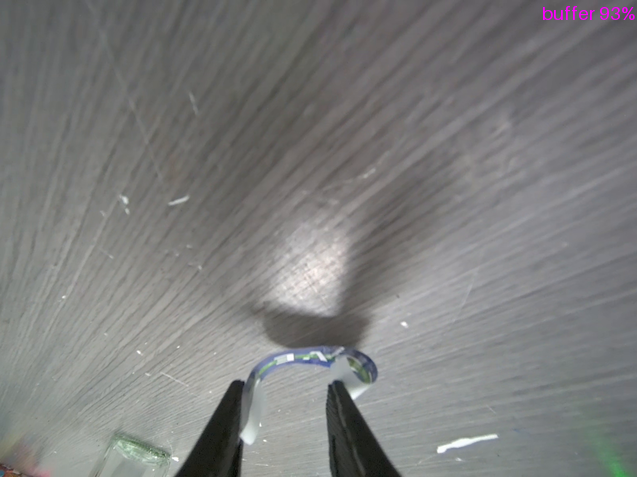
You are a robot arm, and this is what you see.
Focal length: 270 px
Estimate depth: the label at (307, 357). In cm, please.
10.3

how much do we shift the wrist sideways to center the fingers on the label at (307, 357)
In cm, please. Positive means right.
0.5

